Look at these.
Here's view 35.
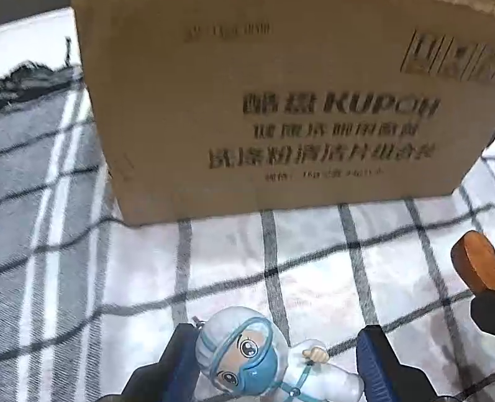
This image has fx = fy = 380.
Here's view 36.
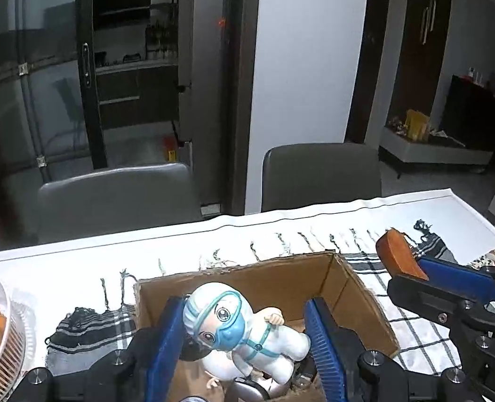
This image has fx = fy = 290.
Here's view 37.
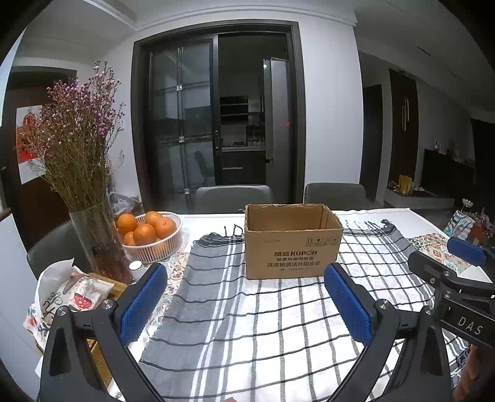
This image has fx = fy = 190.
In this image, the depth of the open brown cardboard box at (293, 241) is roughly 41 centimetres.
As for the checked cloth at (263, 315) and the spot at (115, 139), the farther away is the spot at (115, 139).
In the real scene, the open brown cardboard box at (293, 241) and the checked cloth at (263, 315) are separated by 18 centimetres, point to point.
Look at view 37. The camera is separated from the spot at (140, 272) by 41 centimetres.
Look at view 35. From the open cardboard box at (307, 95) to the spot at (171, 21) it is 7 centimetres.
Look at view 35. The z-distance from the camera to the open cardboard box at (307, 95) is 17 centimetres.
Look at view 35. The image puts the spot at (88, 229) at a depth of 22 centimetres.
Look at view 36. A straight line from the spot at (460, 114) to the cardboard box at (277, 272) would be 333 centimetres long.
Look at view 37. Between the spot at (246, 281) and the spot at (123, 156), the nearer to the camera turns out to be the spot at (246, 281).
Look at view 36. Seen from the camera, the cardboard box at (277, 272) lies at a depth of 32 centimetres.
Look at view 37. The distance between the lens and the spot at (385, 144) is 229 centimetres.
